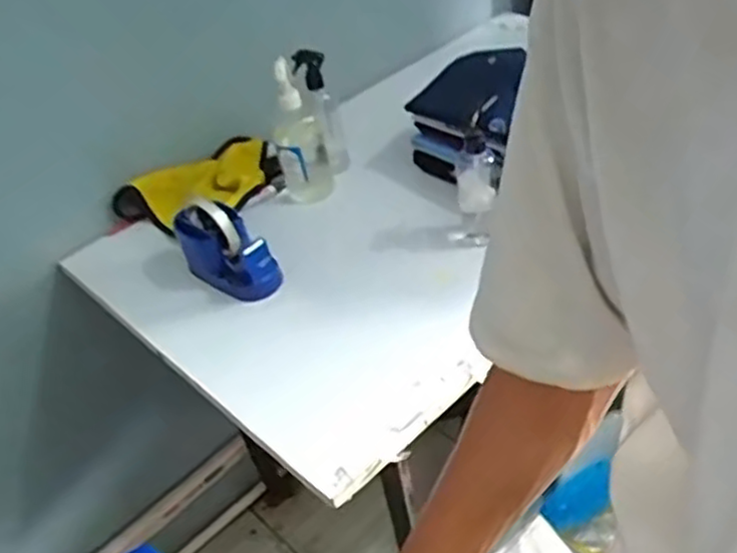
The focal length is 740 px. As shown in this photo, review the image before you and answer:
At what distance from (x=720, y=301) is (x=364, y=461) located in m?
0.56

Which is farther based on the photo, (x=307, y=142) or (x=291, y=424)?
(x=307, y=142)

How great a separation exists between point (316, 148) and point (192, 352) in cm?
36.1

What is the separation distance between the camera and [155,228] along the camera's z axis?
1.17m

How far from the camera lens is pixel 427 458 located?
0.94m

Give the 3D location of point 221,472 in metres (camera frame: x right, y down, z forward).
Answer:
(-0.289, 0.388, 1.486)

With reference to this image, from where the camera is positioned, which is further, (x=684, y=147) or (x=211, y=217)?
(x=211, y=217)

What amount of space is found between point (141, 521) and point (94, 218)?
622mm

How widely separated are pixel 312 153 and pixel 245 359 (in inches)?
13.53

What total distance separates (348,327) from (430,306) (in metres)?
0.11

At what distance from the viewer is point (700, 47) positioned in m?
0.21

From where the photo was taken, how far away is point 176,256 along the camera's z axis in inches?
42.83

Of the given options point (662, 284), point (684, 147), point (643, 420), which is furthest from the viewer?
point (643, 420)

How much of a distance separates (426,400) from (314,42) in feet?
1.79

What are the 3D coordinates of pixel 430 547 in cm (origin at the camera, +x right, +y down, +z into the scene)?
(4.0, 17.7, 47.7)

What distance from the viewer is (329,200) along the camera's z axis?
113.5 centimetres

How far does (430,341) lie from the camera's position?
871mm

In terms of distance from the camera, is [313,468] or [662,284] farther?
[313,468]

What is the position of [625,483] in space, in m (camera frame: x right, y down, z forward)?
(0.137, 0.111, 0.383)

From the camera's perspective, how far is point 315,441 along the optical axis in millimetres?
774

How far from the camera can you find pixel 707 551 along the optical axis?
29.7 cm

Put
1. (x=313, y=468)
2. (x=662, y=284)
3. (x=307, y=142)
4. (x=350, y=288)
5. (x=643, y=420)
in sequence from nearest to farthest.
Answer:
(x=662, y=284)
(x=643, y=420)
(x=313, y=468)
(x=350, y=288)
(x=307, y=142)

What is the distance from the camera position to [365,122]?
3.865ft
